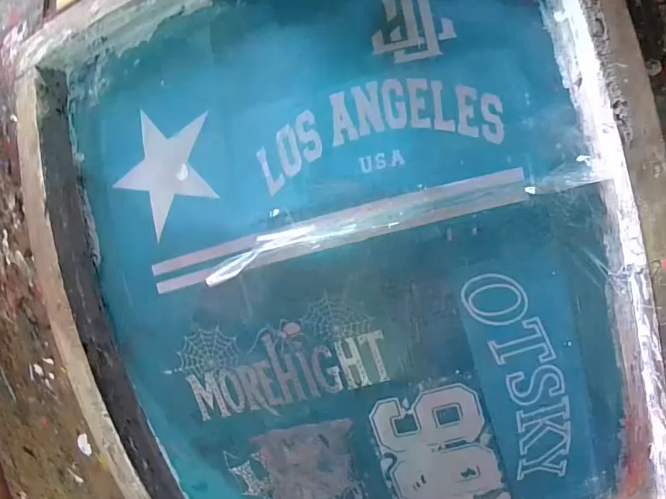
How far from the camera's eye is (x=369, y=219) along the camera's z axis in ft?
1.02

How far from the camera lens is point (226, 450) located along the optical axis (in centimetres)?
35.6

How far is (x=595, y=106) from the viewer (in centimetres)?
26.0

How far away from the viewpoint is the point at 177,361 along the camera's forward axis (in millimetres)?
355

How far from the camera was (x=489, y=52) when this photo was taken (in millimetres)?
287

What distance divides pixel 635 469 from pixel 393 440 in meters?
0.20

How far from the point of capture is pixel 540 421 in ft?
1.00

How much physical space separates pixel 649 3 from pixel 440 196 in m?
0.22

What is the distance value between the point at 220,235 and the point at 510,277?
203 mm

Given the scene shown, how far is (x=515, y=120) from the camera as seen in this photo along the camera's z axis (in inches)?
11.38

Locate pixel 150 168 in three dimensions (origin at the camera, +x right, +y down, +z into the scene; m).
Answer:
(-0.142, -0.059, 0.342)

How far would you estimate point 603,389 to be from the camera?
0.29 m

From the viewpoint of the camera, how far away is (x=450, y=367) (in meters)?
0.31

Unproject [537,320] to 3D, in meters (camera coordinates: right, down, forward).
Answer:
(0.136, 0.049, 0.298)

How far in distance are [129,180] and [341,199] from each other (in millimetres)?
171

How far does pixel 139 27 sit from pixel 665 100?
1.329ft

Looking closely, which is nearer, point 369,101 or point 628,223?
point 628,223

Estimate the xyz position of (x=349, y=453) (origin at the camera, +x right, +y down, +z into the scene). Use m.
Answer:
(0.005, 0.150, 0.335)

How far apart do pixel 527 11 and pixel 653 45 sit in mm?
97
